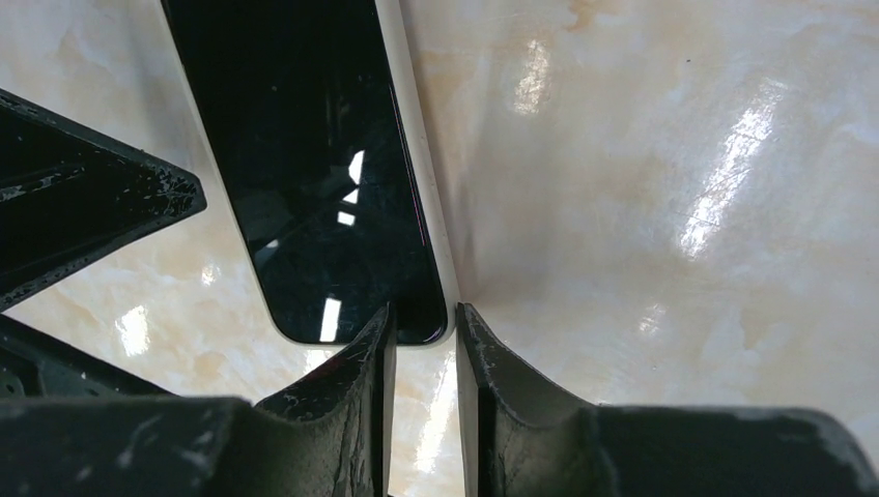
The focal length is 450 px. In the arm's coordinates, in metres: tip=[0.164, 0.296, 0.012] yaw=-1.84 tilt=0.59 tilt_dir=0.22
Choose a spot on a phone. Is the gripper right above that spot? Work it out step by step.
Phone: pixel (303, 87)
Spot straight below the gripper: (427, 313)
Error right in the image ≈ -0.037 m
Error up in the image ≈ 0.071 m
Image right, in the arm's axes = (cos(yaw), sin(yaw)) = (cos(-1.84), sin(-1.84)) = (-0.266, -0.964)
Image up, in the arm's axes = (-sin(yaw), cos(yaw)) = (0.964, -0.266)
Move = error right × image right + error up × image up = -0.037 × (-0.266, -0.964) + 0.071 × (0.964, -0.266) = (0.078, 0.017) m
New position = tip + move = (0.164, 0.296) + (0.078, 0.017) = (0.242, 0.313) m
Length of the move = √(0.078² + 0.017²) = 0.080 m
Lined up (within 0.02 m)? 0.080 ≥ 0.02, so no
